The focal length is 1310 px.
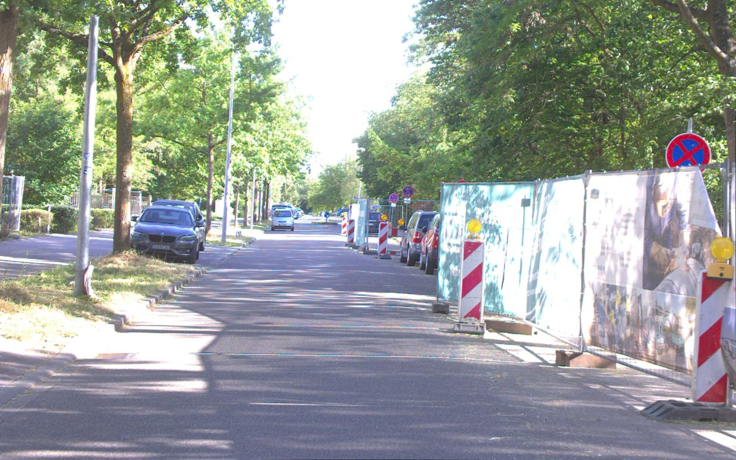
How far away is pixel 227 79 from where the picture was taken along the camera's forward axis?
6683 cm

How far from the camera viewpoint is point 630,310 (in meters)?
12.4

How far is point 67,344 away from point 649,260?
604 cm

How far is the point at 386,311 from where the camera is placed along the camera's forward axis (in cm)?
1997

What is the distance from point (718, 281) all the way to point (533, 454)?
2549mm

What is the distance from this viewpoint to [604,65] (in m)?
32.6

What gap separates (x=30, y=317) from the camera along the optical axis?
1496 cm

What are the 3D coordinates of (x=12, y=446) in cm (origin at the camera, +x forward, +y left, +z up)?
(840, 226, -141)

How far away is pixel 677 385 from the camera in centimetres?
1266

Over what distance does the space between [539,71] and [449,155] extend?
71.3 ft

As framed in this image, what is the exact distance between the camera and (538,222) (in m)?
17.3

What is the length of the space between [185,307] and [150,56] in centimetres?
1096

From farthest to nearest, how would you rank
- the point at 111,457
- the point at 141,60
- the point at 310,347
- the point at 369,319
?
1. the point at 141,60
2. the point at 369,319
3. the point at 310,347
4. the point at 111,457

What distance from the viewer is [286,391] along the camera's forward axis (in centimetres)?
1114

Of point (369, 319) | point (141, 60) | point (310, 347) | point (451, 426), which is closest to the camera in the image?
point (451, 426)

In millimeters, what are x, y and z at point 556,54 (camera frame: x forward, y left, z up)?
(34178, -4961, 4423)

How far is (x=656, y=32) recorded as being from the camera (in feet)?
90.6

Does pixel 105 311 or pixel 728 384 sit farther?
pixel 105 311

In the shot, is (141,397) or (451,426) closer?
(451,426)

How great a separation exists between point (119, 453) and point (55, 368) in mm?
4077

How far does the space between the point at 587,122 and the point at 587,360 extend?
22084 millimetres

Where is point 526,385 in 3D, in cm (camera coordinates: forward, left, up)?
(1192, -146, -145)

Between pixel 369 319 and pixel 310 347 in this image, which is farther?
pixel 369 319
